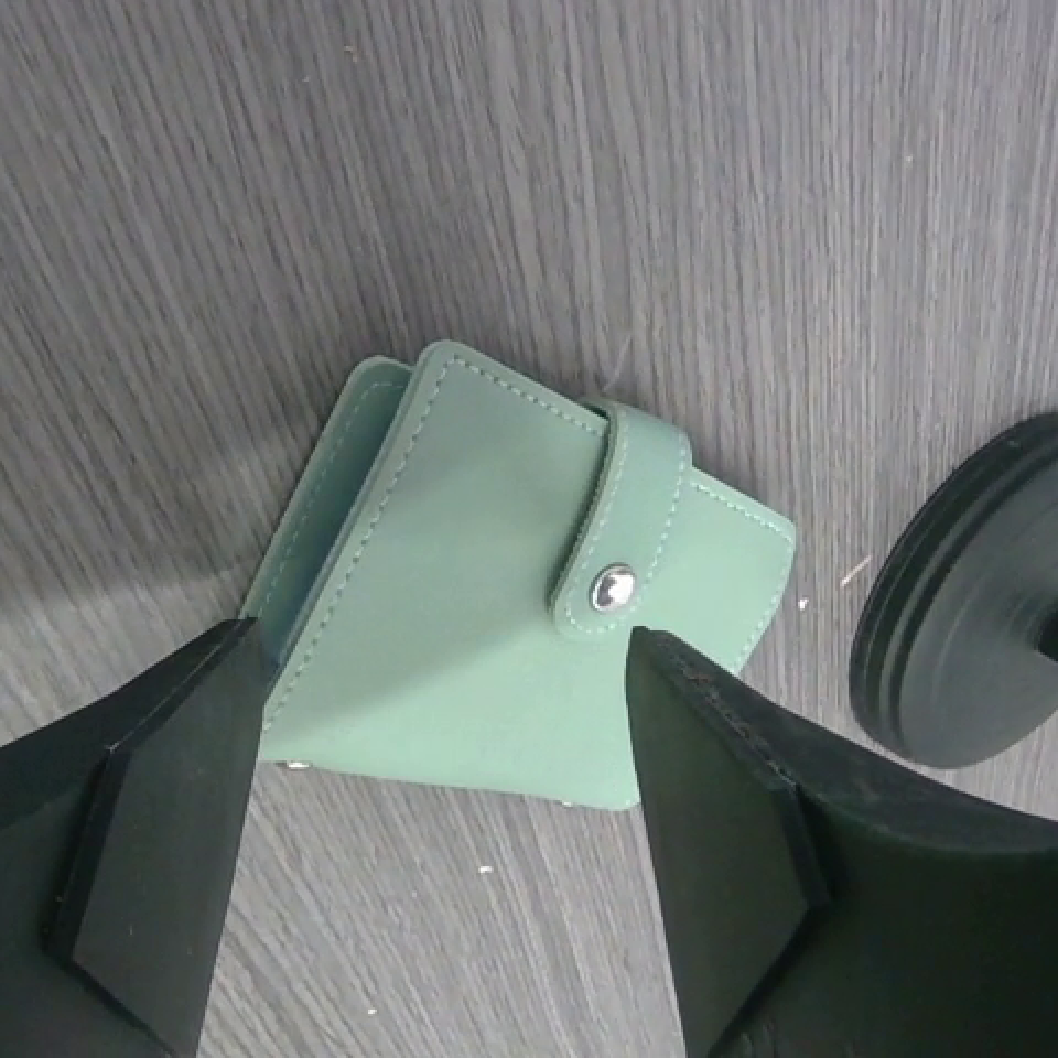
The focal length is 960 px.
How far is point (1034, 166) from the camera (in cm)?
21.4
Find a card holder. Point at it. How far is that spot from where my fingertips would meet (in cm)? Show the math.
Where the fingertips would meet: pixel (438, 650), depth ≈ 14.9 cm
Card holder: pixel (508, 527), depth ≈ 16.8 cm
Forward = object depth - fingertip depth = 16.8 - 14.9 = 1.9 cm
Right of the fingertips ≈ 1.2 cm
Down from the fingertips ≈ -1.9 cm
Straight-line distance = √(forward² + right² + down²) = √(1.9² + 1.2² + (-1.9)²) = 2.9 cm
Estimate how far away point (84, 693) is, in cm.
16.0
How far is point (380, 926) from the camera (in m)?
0.219
